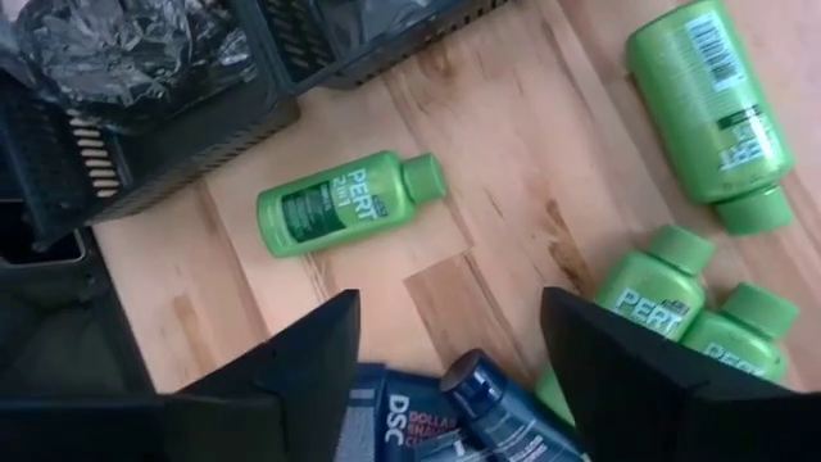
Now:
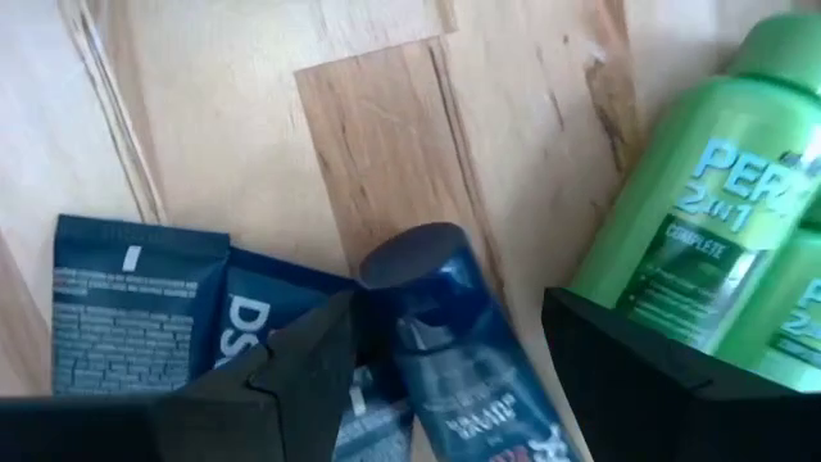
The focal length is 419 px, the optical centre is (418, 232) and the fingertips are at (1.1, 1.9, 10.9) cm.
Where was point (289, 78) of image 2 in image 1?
[401, 283]
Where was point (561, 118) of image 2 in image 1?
[542, 276]
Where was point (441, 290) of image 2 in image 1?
[474, 384]
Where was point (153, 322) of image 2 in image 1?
[356, 412]
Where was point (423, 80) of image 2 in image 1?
[464, 271]
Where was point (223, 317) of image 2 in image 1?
[387, 406]
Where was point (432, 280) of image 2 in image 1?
[469, 380]
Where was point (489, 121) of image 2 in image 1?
[502, 284]
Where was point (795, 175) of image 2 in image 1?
[671, 312]
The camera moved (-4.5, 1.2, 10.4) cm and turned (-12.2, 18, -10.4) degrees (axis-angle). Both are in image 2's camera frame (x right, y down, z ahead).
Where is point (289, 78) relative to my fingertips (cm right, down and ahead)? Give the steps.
Match in image 1: (401, 283)
Lens distortion: small
Without the rotation = (401, 283) rotated by (12.2, -18, 10.4) degrees = (262, 177)
Parallax in y = 177 - 78 = 99 px
Pixels from centre = 177 - 232 = -55 px
Depth = (focal length · move down - pixels from centre · move ahead) / parallax = (419 · 1.2 - (-55) · 10.4) / 99 = (502.8 - (-572)) / 99 = 1074.8 / 99 = 10.9 cm
Right of the camera = (x - centre x) · depth / focal length = (289 - 418) · 10.9 / 419 = -3.4 cm
Down from the camera = (y - centre y) · depth / focal length = (78 - 232) · 10.9 / 419 = -4.0 cm
Offset = (right, down, depth) - fingertips = (-3.4, -4.0, 10.9) - (1.1, 1.9, 10.9) = (-4.5, -5.9, 0.0) cm
Between the fingers? no
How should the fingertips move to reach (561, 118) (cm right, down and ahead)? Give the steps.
Match in image 1: (542, 276)
Lens distortion: small
Without the rotation = (542, 276) rotated by (12.2, -18, 10.4) degrees = (405, 195)
Parallax in x = 405 - 561 = -156 px
Pixels from centre = 405 - 418 = -13 px
Depth = (focal length · move right - pixels from centre · move ahead) / parallax = (419 · (-4.5) - (-13) · 10.4) / (-156) = (-1885.5 - (-135.2)) / (-156) = -1750.3 / (-156) = 11.2 cm
Right of the camera = (x - centre x) · depth / focal length = (561 - 418) · 11.2 / 419 = 3.8 cm
Down from the camera = (y - centre y) · depth / focal length = (118 - 232) · 11.2 / 419 = -3.0 cm
Offset = (right, down, depth) - fingertips = (3.8, -3.0, 11.2) - (1.1, 1.9, 10.9) = (2.7, -4.9, 0.3) cm
Between the fingers? no
